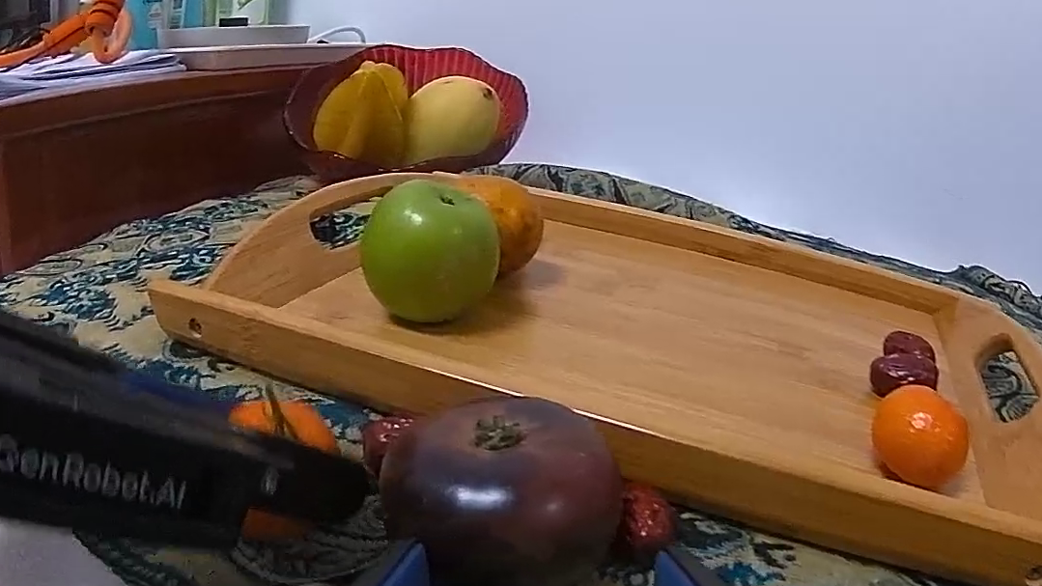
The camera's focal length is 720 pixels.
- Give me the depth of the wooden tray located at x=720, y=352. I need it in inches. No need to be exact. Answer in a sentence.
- The wooden tray located at x=720, y=352 appears at a camera distance of 12 inches.
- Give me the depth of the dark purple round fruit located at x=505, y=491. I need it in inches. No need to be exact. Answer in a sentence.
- The dark purple round fruit located at x=505, y=491 appears at a camera distance of 7 inches.
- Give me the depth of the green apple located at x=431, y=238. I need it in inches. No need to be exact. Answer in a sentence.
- The green apple located at x=431, y=238 appears at a camera distance of 11 inches.
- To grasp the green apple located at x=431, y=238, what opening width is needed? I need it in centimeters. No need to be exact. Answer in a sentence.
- To fit around the green apple located at x=431, y=238, the fingers should spread 6 centimeters.
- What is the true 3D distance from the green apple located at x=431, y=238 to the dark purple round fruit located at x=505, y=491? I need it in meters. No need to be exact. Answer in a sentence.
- Taking depth into account, the green apple located at x=431, y=238 and the dark purple round fruit located at x=505, y=491 are 0.14 meters apart.
